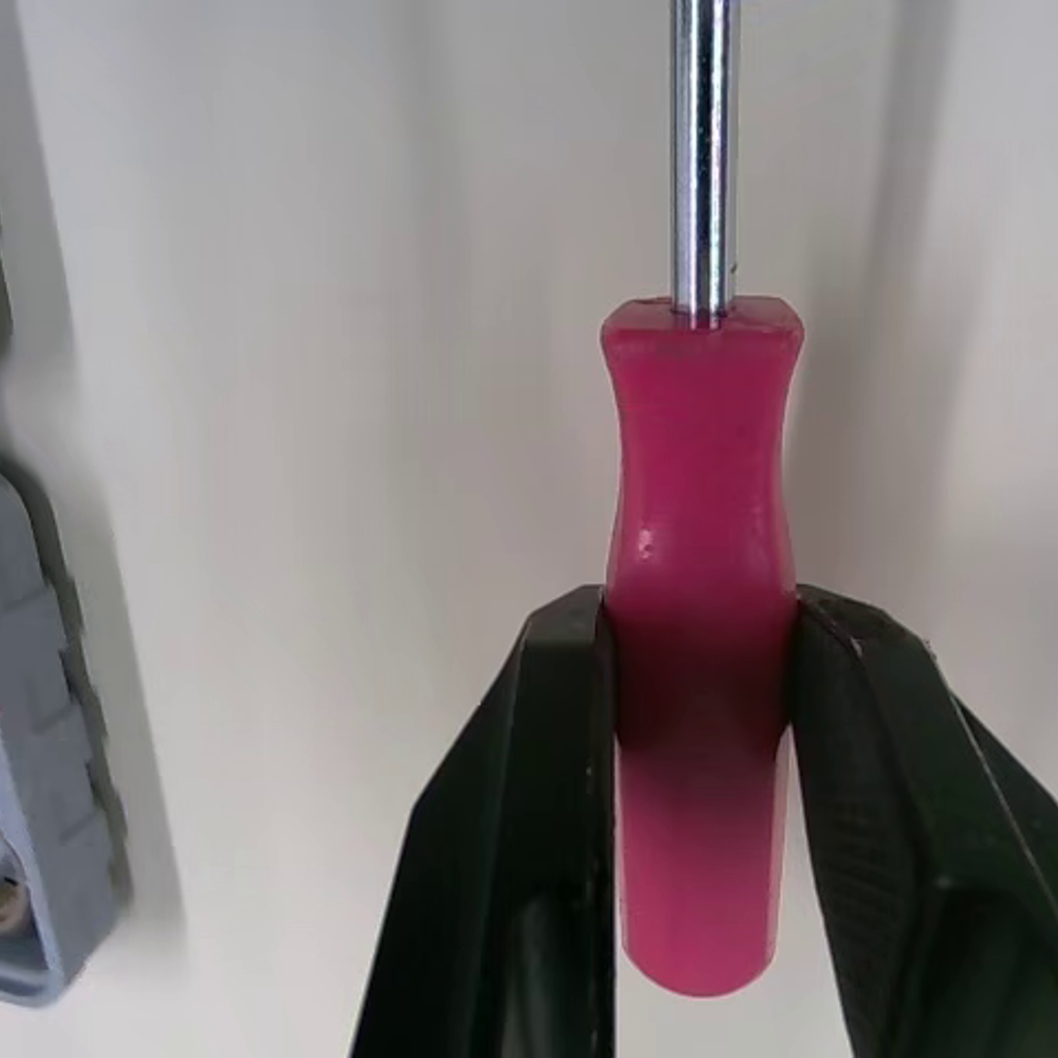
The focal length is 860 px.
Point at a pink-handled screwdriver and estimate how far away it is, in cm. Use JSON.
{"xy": [702, 605], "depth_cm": 8.6}
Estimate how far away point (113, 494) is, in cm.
16.0
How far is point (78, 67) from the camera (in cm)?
13.1
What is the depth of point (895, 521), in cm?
12.8
